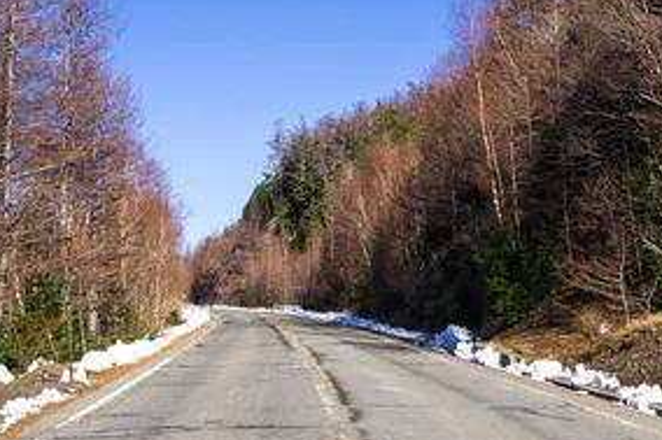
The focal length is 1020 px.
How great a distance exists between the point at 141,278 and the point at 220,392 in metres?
20.6

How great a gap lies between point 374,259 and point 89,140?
131 ft

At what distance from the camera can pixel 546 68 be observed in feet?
110

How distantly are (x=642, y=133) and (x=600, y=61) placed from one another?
2.85 m

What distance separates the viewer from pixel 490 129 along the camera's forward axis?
3909 cm

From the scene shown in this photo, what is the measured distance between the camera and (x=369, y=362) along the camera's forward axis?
24676mm

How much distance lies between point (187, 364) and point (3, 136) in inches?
269

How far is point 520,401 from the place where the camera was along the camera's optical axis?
1575 centimetres

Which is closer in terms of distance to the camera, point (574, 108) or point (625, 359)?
point (625, 359)

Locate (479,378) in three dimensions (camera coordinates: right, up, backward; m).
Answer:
(3.00, -3.21, -20.37)

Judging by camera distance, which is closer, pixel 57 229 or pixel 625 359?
pixel 625 359

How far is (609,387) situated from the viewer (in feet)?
59.2

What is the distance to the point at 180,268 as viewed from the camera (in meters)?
66.5

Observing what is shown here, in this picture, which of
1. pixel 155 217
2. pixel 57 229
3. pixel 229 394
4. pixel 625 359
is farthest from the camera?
pixel 155 217

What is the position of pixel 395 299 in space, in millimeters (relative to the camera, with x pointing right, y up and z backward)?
(3761, -4612, -59003)

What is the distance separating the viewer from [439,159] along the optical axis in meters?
49.5

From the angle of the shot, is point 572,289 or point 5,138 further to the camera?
point 572,289

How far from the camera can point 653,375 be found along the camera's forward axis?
18042 mm

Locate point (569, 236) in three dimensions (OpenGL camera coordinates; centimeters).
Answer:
(755, -51, -3160)

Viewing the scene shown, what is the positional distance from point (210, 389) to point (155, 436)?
5824mm

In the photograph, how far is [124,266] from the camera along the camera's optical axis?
31.9 metres

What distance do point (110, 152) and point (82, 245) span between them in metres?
3.49

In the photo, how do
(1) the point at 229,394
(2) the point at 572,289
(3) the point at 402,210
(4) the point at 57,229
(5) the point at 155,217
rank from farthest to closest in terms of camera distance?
(3) the point at 402,210 → (5) the point at 155,217 → (2) the point at 572,289 → (4) the point at 57,229 → (1) the point at 229,394
